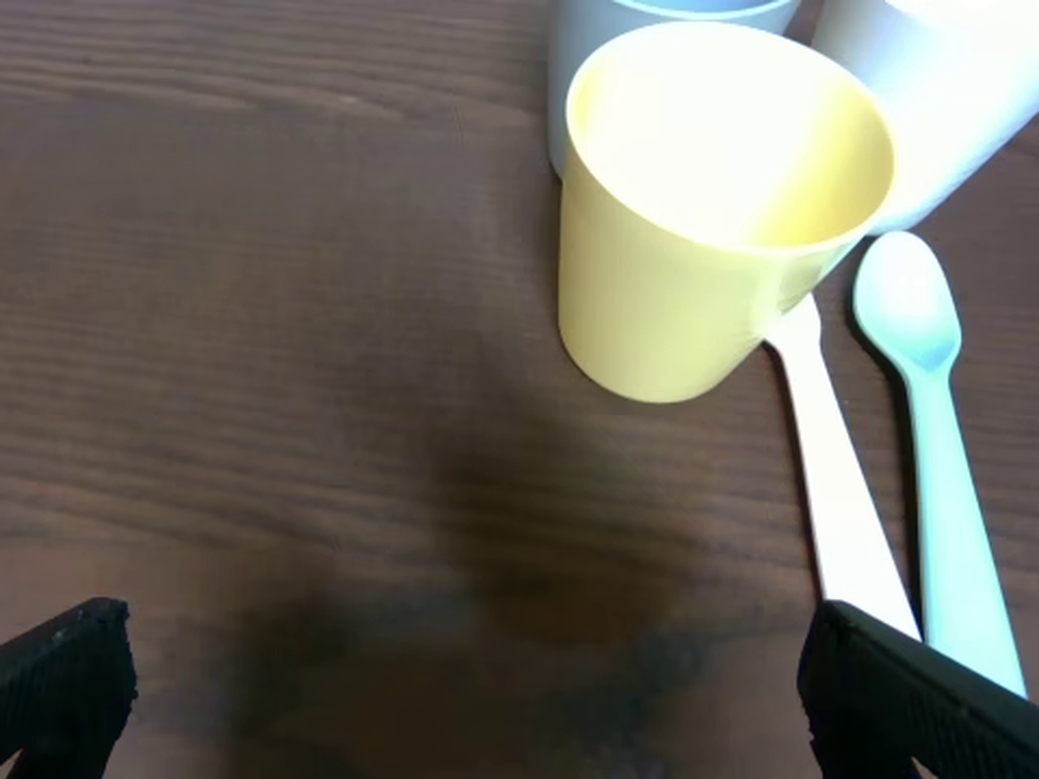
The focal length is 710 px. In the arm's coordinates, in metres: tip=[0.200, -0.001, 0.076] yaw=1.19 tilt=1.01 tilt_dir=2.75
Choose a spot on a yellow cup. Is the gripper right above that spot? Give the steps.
Yellow cup: at (713, 208)
Going straight down, the gripper lands at: (443, 721)
Offset right in the picture ≈ 0.079 m
Offset up in the picture ≈ 0.139 m
Picture right, in the arm's axes = (cos(yaw), sin(yaw)) = (cos(1.19), sin(1.19)) = (0.372, 0.928)
Picture up, in the arm's axes = (-sin(yaw), cos(yaw)) = (-0.928, 0.372)
Move = offset right × picture right + offset up × picture up = 0.079 × (0.372, 0.928) + 0.139 × (-0.928, 0.372) = (-0.100, 0.125) m
Target = tip + move = (0.200, -0.001) + (-0.100, 0.125) = (0.100, 0.124) m
Distance to move = √((-0.100)² + 0.125²) = 0.160 m
Lined up (within 0.02 m)? 0.160 ≥ 0.02, so no
